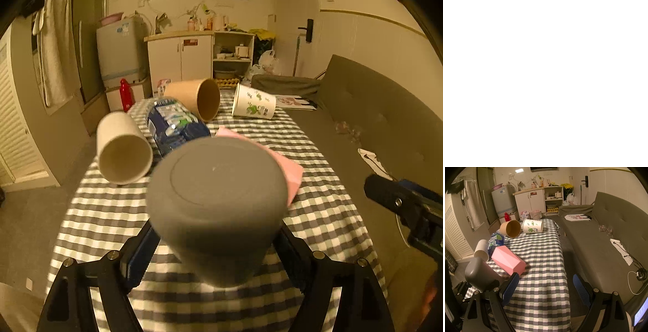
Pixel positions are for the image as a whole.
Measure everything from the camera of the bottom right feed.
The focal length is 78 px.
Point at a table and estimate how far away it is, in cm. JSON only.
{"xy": [541, 294], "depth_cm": 16.2}
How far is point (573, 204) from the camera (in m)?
1.587
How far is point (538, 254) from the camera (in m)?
0.257
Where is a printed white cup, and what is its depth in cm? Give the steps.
Position in the image: (532, 226)
Edges: (522, 226), (543, 226)
Size in pixels = 543 - 522 = 21 px
Physical size: about 9.2 cm
Distance = focal length * physical size / size in pixels = 78 * 9.2 / 21 = 34.2 cm
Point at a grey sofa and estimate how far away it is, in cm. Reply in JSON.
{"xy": [609, 237], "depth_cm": 59.6}
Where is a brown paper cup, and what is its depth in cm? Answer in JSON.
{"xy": [510, 228], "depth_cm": 36.4}
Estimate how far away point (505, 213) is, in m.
1.559
